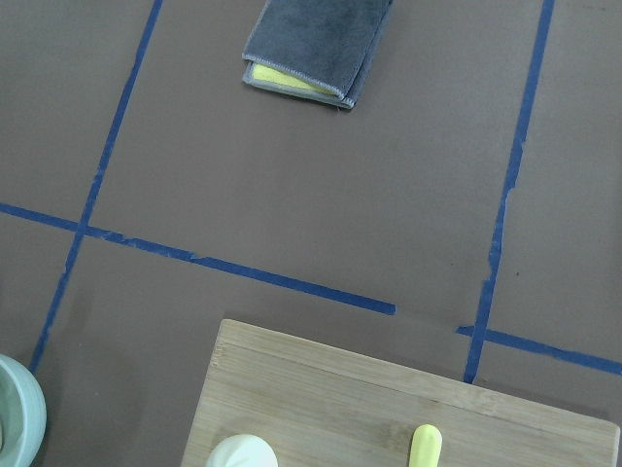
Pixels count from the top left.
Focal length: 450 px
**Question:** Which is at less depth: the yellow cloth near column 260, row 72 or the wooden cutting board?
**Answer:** The wooden cutting board sits closer.

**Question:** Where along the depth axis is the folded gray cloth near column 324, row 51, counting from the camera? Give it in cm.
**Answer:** I'd estimate 44.0cm.

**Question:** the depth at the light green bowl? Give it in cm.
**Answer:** Estimated at 37.7cm.

